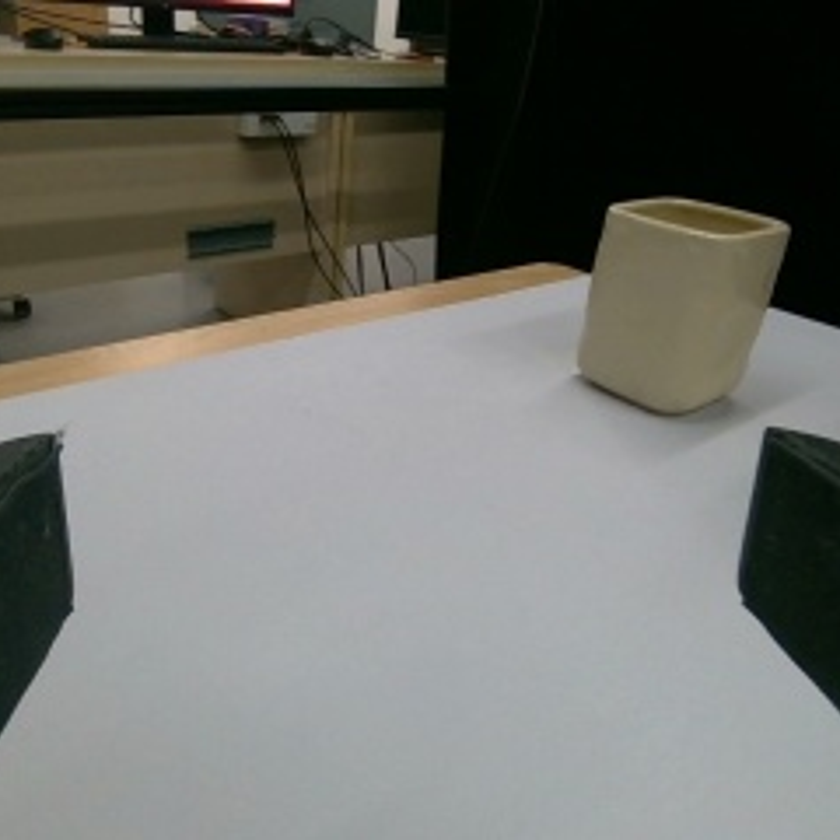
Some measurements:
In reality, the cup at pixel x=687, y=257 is 10 centimetres wide.
